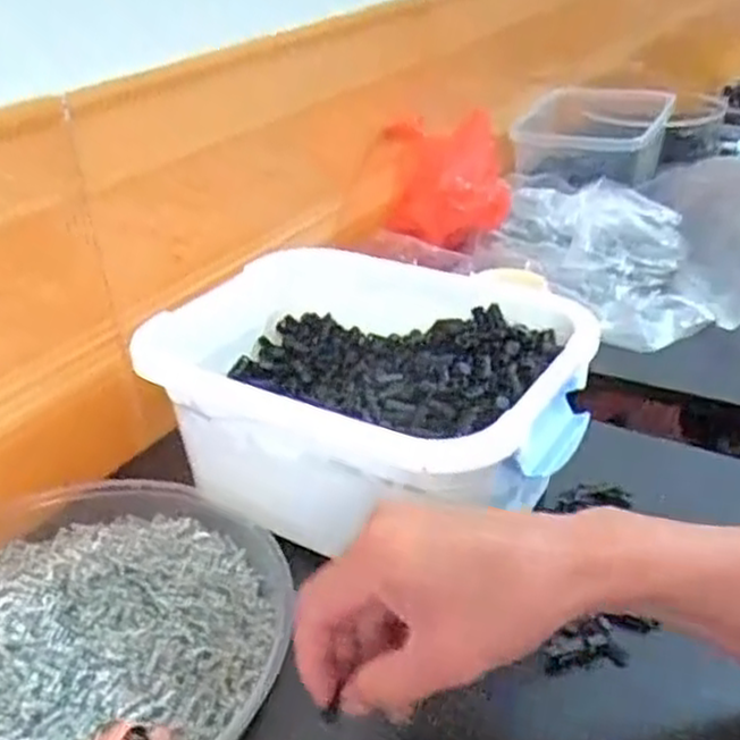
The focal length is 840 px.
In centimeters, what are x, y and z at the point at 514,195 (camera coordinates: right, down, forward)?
(15.1, -18.2, 88.4)

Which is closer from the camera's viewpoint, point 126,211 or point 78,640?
point 78,640

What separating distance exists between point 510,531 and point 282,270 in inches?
12.50

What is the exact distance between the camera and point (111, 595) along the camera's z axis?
46.6cm

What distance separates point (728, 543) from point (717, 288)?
0.481 metres

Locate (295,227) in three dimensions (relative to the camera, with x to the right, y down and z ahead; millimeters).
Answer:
(-66, -125, 746)

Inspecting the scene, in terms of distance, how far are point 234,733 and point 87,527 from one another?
190 millimetres

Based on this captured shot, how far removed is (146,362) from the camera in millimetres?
491

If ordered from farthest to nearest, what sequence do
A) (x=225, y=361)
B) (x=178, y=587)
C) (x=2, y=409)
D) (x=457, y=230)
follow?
(x=457, y=230)
(x=225, y=361)
(x=2, y=409)
(x=178, y=587)

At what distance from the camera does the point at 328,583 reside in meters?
0.347

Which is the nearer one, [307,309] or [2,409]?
[2,409]

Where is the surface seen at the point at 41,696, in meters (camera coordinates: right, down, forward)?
(-0.158, 0.157, 0.404)

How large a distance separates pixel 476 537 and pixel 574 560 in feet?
0.133

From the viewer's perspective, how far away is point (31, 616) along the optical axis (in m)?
0.430

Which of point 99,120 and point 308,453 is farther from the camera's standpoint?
point 99,120

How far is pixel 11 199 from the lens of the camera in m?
0.487

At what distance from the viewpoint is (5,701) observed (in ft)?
1.314

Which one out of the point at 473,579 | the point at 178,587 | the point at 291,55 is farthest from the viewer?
the point at 291,55

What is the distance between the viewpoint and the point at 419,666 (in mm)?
339

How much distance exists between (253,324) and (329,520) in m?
0.183

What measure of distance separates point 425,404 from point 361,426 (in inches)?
3.37

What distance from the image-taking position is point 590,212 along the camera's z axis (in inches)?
32.55

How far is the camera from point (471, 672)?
33.8cm
